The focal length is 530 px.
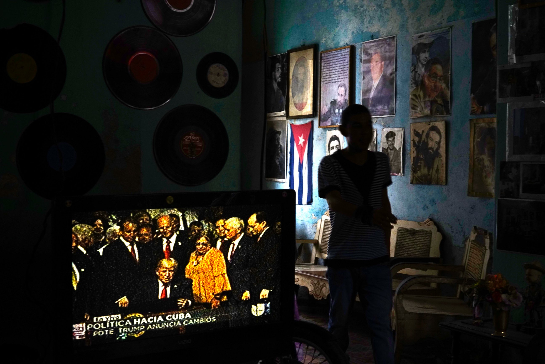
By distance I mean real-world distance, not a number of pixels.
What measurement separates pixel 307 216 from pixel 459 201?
7.14ft

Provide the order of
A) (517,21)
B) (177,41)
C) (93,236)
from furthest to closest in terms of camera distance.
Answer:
(517,21), (177,41), (93,236)

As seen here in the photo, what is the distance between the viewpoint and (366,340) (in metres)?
4.89

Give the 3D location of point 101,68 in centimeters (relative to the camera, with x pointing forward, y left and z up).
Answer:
(220, 71, 47)

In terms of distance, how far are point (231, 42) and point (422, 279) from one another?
8.37 ft

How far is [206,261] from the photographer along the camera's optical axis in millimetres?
1587

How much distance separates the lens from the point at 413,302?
4414 mm

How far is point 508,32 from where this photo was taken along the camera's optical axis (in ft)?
11.8

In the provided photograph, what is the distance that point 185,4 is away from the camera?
2.41 meters

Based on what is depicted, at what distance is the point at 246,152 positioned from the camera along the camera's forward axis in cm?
794

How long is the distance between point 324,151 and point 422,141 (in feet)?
4.82

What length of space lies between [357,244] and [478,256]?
2123 mm

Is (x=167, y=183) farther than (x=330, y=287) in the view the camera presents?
No

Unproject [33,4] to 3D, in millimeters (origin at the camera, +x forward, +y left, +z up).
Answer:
(2014, 902, 670)

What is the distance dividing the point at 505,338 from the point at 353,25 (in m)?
4.02

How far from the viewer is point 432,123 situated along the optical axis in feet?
17.1

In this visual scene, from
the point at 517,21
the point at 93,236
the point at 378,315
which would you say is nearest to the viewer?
the point at 93,236

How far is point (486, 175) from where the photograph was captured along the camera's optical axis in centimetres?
477

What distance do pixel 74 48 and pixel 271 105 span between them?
5342 mm

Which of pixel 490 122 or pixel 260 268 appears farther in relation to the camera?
pixel 490 122

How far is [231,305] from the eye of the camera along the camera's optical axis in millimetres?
1618

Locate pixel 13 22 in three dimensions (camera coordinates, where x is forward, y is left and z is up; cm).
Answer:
(197, 96, 59)

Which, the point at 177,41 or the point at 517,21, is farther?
the point at 517,21
